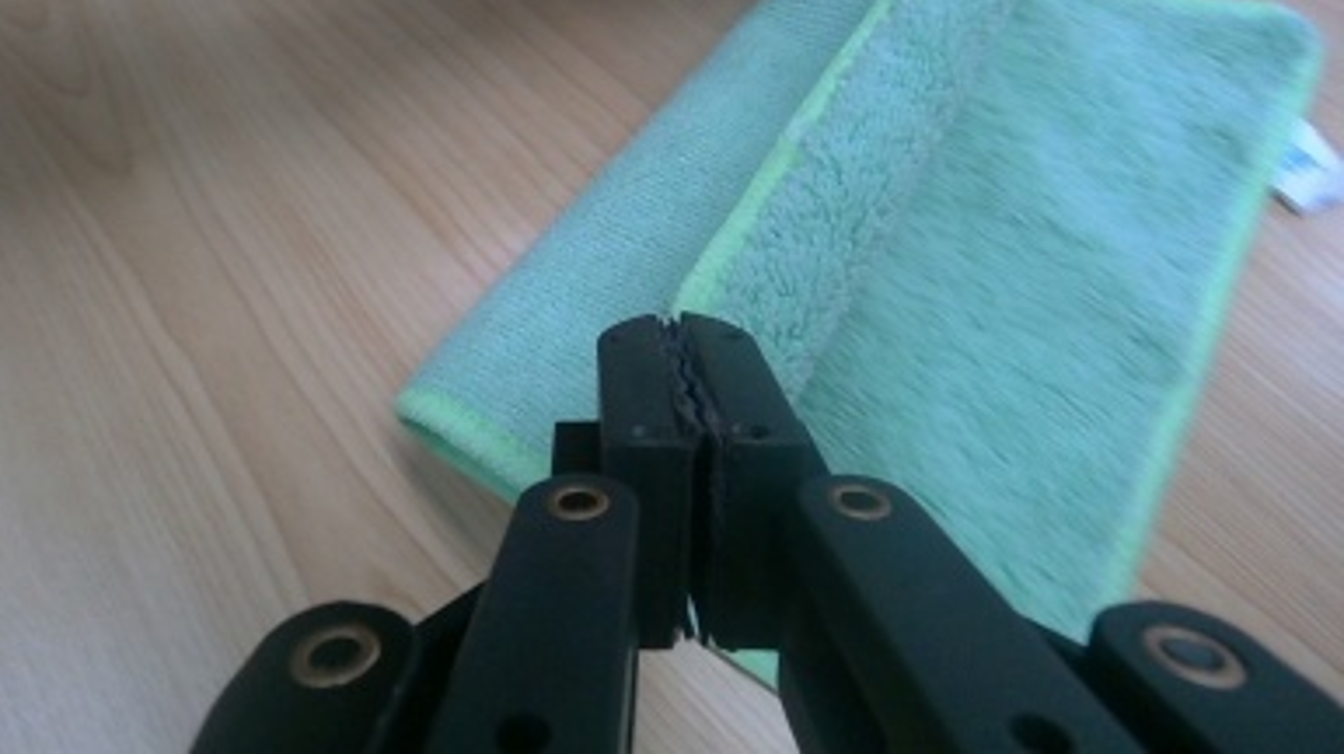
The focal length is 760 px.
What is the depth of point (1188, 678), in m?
0.05
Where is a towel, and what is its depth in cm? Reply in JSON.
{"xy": [940, 186], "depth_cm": 20.7}
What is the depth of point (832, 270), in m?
0.16
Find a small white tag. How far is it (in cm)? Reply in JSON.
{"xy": [1310, 169], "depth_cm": 21.0}
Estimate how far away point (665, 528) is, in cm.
7.7
